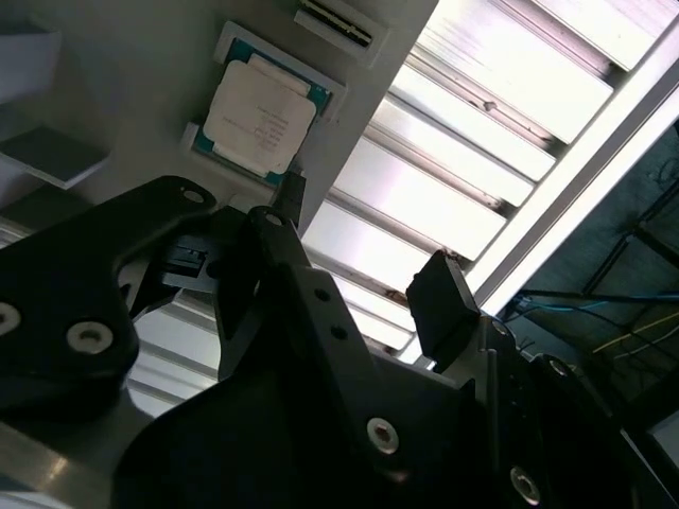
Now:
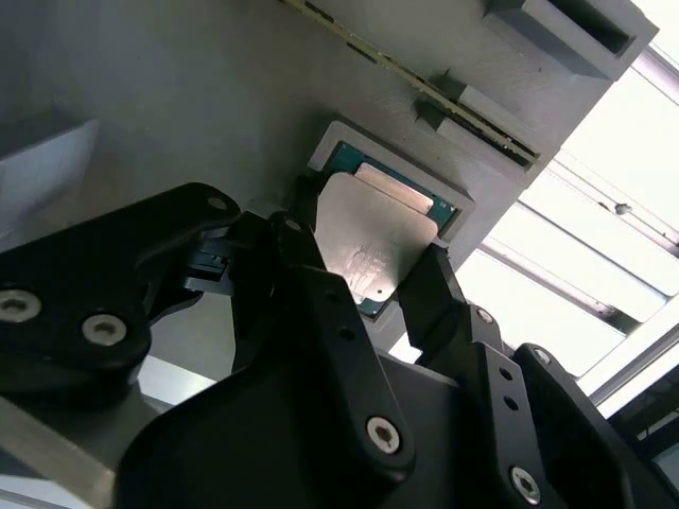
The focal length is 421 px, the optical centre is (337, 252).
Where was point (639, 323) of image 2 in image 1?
[516, 208]
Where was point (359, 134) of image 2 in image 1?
[248, 32]
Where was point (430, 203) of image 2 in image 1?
[308, 87]
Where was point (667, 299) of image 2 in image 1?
[535, 184]
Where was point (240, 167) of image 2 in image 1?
[169, 67]
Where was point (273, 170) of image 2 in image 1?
[194, 69]
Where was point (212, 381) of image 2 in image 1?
hidden
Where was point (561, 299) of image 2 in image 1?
[445, 187]
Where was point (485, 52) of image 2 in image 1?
out of view
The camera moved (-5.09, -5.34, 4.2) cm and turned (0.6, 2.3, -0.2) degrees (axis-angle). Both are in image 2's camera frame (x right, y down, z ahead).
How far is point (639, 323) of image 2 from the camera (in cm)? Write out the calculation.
Match in image 1: (516, 208)
Lens distortion: small
Without the rotation = (516, 208) rotated by (-0.6, -2.3, 0.2) degrees = (496, 214)
Parallax in x = 496 − 639 = -143 px
Pixels from centre = 496 − 337 = 159 px
Depth = (focal length × move right − pixels from centre × move ahead) / parallax = (421 × (-5.09) − 159 × 4.2) / (-143) = (-2142.89 − 667.8) / (-143) = -2810.69 / (-143) = 19.7 cm
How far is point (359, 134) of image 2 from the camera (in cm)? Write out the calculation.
Match in image 1: (248, 32)
Lens distortion: small
Without the rotation = (248, 32) rotated by (-0.6, -2.3, 0.2) degrees = (231, 35)
Parallax in x = 231 − 359 = -128 px
Pixels from centre = 231 − 337 = -106 px
Depth = (focal length × move right − pixels from centre × move ahead) / parallax = (421 × (-5.09) − (-106) × 4.2) / (-128) = (-2142.89 − (-445.2)) / (-128) = -1697.69 / (-128) = 13.3 cm
